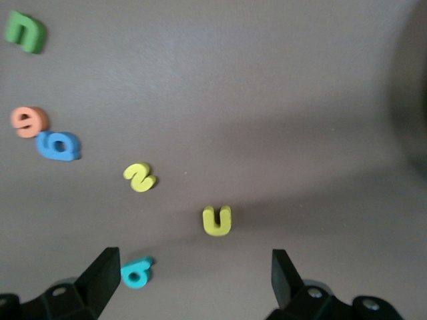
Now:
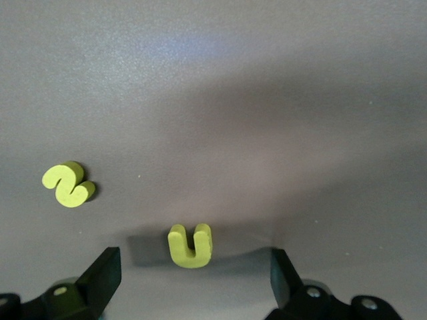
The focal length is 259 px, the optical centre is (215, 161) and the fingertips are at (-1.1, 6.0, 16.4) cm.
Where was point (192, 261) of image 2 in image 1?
[218, 230]
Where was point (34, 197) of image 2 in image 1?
[115, 185]
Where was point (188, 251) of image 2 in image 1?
[215, 224]
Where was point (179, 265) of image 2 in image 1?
[208, 234]
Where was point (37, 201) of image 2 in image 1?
[117, 188]
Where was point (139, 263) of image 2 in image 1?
[182, 232]
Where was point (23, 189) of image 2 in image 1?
[109, 179]
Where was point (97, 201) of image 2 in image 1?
[157, 188]
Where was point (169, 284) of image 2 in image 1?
[201, 247]
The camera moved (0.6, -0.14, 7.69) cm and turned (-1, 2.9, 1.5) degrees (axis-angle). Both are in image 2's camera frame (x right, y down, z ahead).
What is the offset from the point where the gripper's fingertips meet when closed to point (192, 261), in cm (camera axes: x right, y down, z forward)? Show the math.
Match in image 1: (218, 230)
Lens distortion: small
Without the rotation = (218, 230) rotated by (1, -2.9, -1.5) degrees = (207, 225)
Shift in y = 225 − 261 = -36 px
Pixels from centre = 225 − 161 = 64 px
Depth = (focal length × move down − pixels from centre × move ahead) / shift = (259 × (-0.14) − 64 × 7.69) / (-36) = (-36.26 − 492.16) / (-36) = -528.42 / (-36) = 14.7 cm
Right of the camera = (x − centre x) × depth / focal length = (192 − 215) × 14.7 / 259 = -1.3 cm
Down from the camera = (y − centre y) × depth / focal length = (261 − 161) × 14.7 / 259 = 5.7 cm
Offset = (right, down, depth) − fingertips = (-1.3, 5.7, 14.7) − (-1.1, 6.0, 16.4) = (-0.2, -0.3, -1.7) cm
Between the fingers? yes
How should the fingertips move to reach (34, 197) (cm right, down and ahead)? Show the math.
Match in image 1: (115, 185)
Lens distortion: small
Without the rotation = (115, 185) rotated by (1, -2.9, -1.5) degrees = (100, 184)
Shift in x = 100 − 34 = 66 px
Pixels from centre = 100 − 215 = -115 px
Depth = (focal length × move right − pixels from centre × move ahead) / shift = (259 × 0.6 − (-115) × 7.69) / 66 = (155.4 − (-884.35)) / 66 = 1039.75 / 66 = 15.8 cm
Right of the camera ≈ -11.2 cm
Down from the camera ≈ 2.3 cm
Offset = (right, down, depth) − fingertips = (-11.2, 2.3, 15.8) − (-1.1, 6.0, 16.4) = (-10.1, -3.7, -0.6) cm
Between the fingers? no
